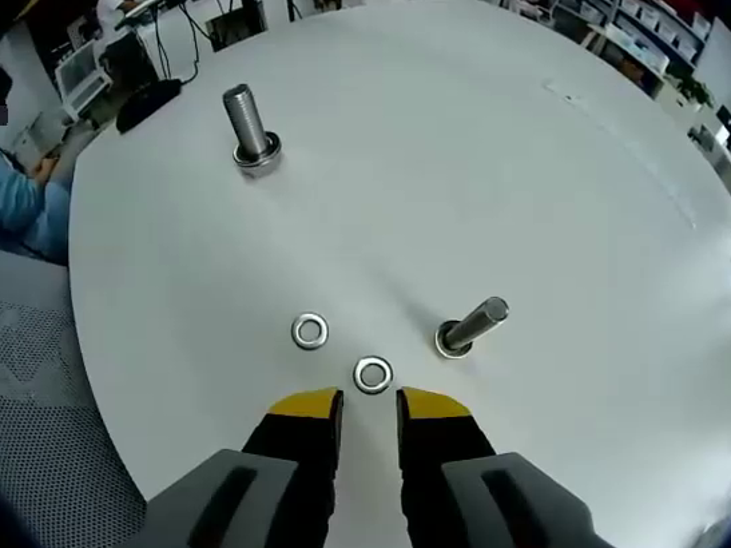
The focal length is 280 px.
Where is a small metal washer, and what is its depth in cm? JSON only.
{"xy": [370, 361], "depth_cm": 13.4}
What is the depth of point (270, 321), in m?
0.145
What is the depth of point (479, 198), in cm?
17.7
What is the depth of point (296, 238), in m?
0.166
